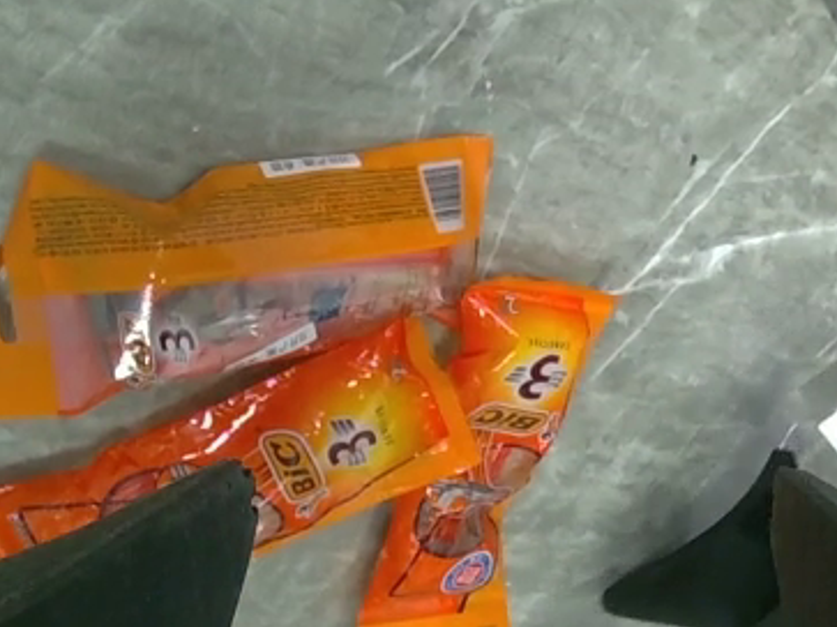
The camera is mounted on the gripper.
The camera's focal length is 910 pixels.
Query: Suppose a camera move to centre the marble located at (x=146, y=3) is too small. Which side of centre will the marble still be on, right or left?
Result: Left.
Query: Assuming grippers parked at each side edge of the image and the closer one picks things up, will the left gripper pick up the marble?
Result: Yes.
